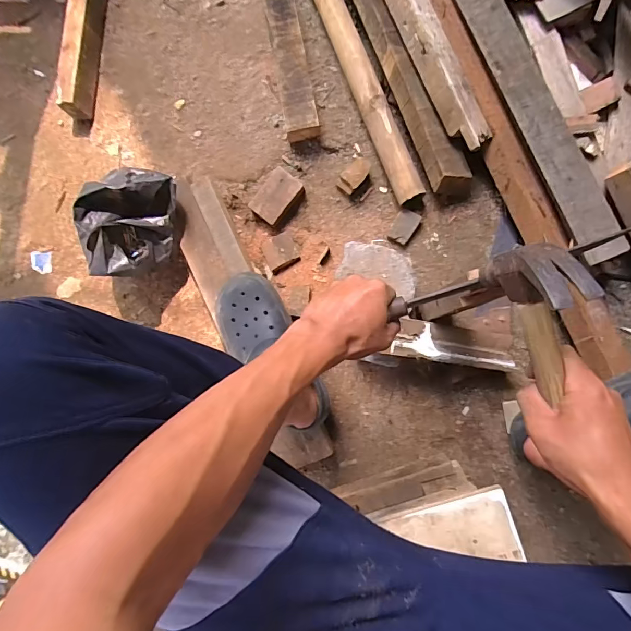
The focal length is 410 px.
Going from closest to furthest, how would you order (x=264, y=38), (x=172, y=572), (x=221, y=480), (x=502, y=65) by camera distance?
(x=172, y=572) → (x=221, y=480) → (x=502, y=65) → (x=264, y=38)

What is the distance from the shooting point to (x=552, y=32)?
0.696 metres

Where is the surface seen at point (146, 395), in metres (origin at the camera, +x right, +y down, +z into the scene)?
(-0.121, 0.058, 0.297)

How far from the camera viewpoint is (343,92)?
0.785 m

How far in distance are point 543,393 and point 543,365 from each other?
1.05 inches

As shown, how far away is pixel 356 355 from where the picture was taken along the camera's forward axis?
405mm

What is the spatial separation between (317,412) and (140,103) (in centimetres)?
68.8

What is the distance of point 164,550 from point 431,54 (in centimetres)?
75.4

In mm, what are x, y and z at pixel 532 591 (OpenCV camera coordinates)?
(187, 239, 358)

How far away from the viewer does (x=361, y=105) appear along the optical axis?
28.94 inches

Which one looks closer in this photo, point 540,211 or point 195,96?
point 540,211

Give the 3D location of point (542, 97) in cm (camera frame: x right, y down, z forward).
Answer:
(36.5, -35.0, 66.5)

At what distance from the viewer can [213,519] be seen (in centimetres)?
25.0

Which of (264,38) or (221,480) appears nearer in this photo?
(221,480)

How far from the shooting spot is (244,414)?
0.284 metres

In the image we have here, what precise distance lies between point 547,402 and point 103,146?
0.879m

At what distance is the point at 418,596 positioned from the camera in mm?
350

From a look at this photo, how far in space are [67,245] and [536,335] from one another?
852mm

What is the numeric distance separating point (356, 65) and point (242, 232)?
36.2 centimetres

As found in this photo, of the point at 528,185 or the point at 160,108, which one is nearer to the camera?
the point at 528,185

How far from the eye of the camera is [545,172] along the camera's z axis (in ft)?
2.186

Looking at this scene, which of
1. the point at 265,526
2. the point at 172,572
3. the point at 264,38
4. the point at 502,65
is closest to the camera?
the point at 172,572

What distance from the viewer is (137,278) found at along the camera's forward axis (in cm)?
80.3
